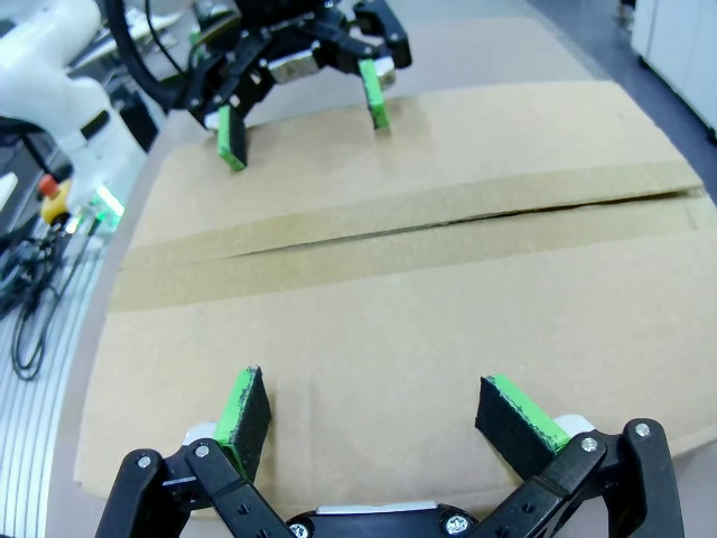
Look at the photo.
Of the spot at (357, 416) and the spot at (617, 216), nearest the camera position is the spot at (357, 416).
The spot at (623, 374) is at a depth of one hundred thirty-three millimetres.
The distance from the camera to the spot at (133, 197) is four hundred thirty-six millimetres.
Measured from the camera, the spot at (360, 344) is one hundred sixty-two millimetres away.
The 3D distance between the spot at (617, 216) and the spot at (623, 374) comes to eighty-four millimetres.
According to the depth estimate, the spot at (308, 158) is two hundred thirty-six millimetres from the camera.
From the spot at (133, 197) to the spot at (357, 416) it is four hundred twenty-four millimetres.
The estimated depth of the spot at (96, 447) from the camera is one hundred fifty-one millimetres.
